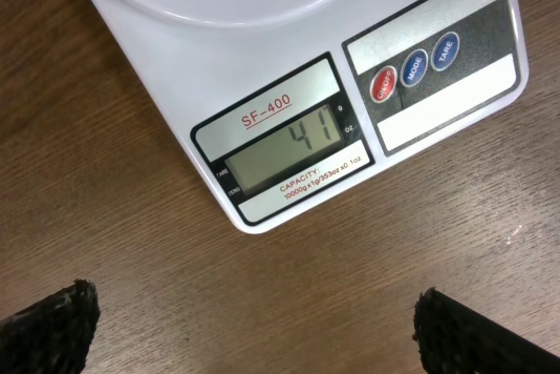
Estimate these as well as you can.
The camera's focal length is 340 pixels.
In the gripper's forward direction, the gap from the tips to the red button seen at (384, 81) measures 0.082 meters.
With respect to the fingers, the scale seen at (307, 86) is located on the right.
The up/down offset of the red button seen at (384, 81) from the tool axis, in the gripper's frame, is 0.048 meters up.
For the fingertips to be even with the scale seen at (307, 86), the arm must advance 0.078 meters.
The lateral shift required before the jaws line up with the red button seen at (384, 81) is 0.053 meters right.
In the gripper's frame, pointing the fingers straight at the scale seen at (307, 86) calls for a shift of 0.020 meters right and 0.046 meters up.
